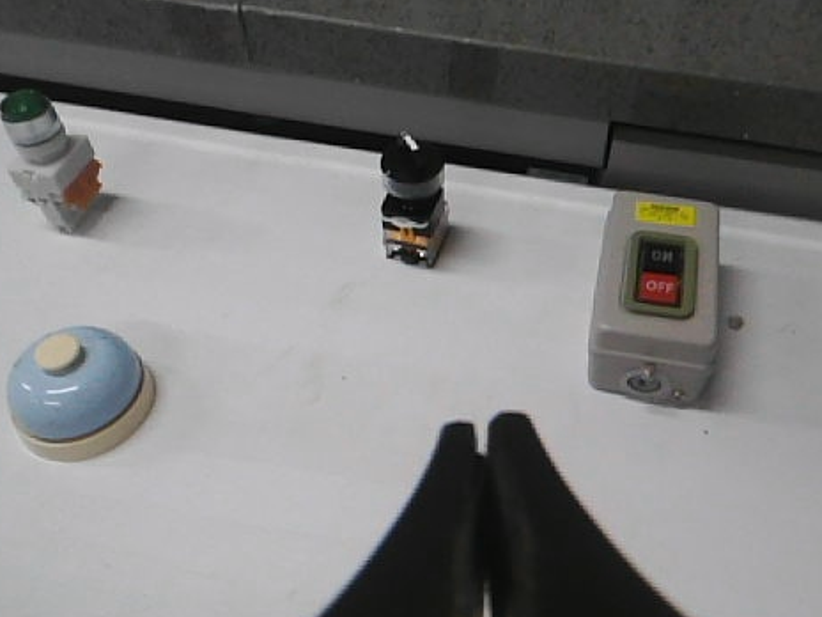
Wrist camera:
[request] What is the length of the grey switch box at column 654, row 321 at its widest or tallest, whichever is longer, in meters? A rough figure will do.
[reply] 0.11 m.
[request] Measure the width of the grey switch box at column 654, row 321 from the image. Measure in meters. A rough figure will do.
[reply] 0.06 m.
